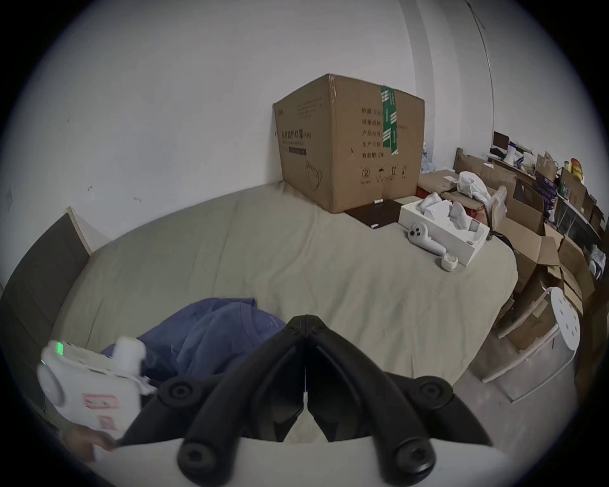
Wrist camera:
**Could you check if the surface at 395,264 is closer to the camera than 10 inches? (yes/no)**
No.

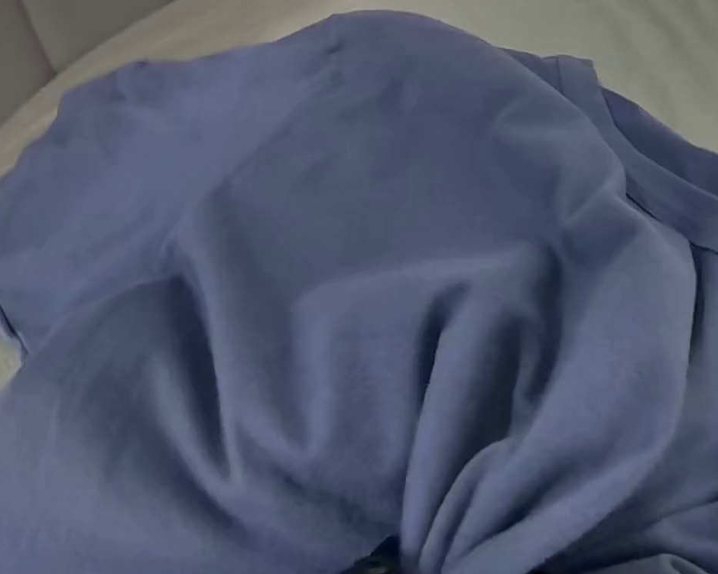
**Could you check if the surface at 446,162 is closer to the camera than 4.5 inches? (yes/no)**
No.

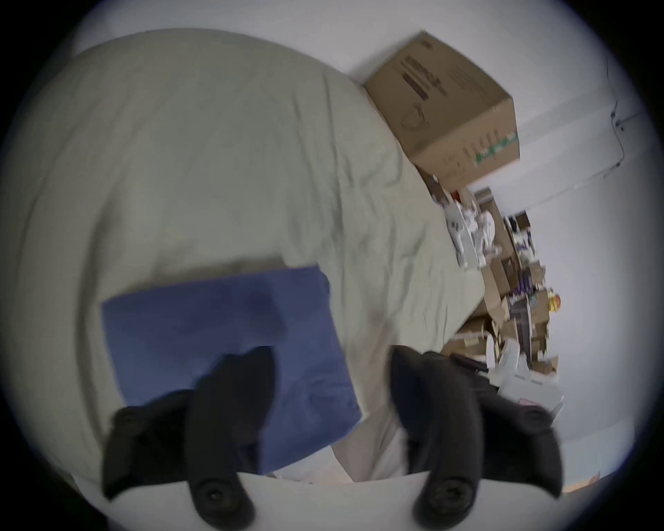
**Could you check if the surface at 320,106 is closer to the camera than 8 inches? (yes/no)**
No.

